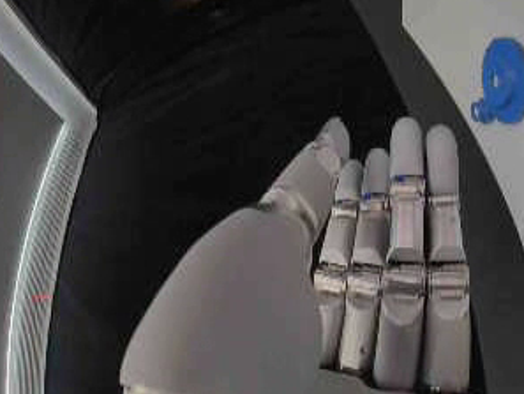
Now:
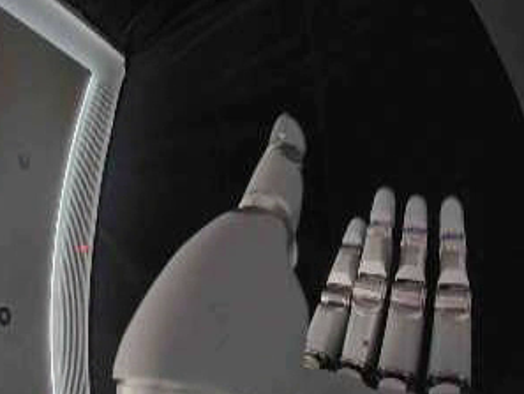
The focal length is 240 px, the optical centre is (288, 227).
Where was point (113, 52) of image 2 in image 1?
[87, 104]
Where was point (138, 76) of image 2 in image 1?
[109, 132]
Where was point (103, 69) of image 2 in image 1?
[75, 120]
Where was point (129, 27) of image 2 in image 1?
[104, 82]
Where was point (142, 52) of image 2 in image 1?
[114, 108]
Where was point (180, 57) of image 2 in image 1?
[150, 121]
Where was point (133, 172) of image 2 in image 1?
[96, 232]
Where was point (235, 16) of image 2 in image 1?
[205, 89]
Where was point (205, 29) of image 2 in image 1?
[176, 96]
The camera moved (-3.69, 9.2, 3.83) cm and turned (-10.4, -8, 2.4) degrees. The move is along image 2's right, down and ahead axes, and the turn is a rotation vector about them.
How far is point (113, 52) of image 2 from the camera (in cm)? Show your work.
Same point in image 1: (87, 104)
Lens distortion: too large to triangulate
Estimated depth ≈ 122.0 cm
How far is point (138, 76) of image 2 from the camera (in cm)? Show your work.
Same point in image 1: (109, 132)
Lens distortion: too large to triangulate
Estimated depth ≈ 123.7 cm
